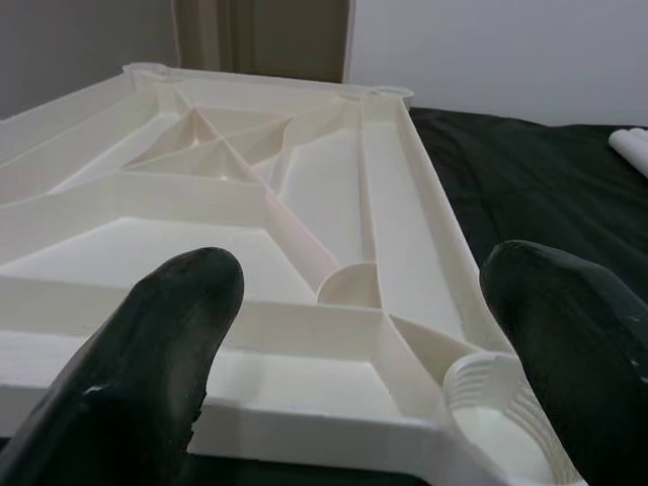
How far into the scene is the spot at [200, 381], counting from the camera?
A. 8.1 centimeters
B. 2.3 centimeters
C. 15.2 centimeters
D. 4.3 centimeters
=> A
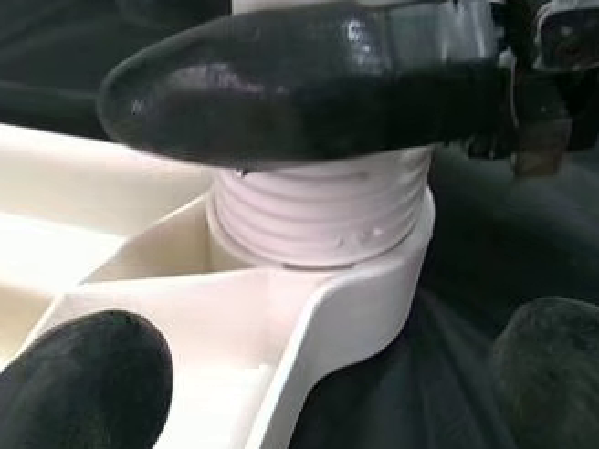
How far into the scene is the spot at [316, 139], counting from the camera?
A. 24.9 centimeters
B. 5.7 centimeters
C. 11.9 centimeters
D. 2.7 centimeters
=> C
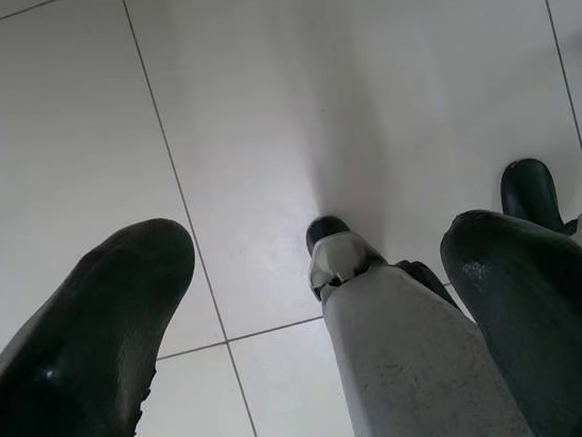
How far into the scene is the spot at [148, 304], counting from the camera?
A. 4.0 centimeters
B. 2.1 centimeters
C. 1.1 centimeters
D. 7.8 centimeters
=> D
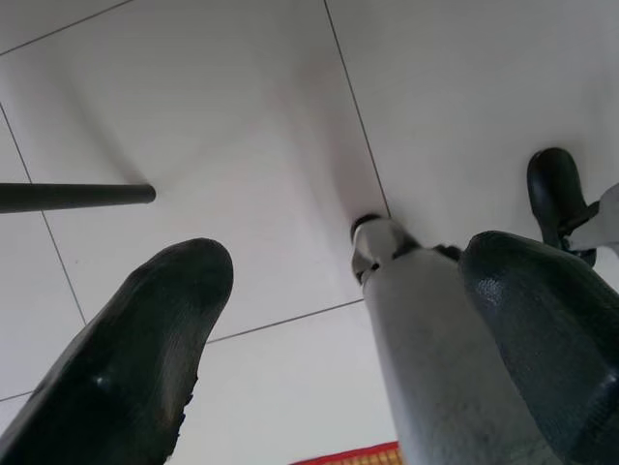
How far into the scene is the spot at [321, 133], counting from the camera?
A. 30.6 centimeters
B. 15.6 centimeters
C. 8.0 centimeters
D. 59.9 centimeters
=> D
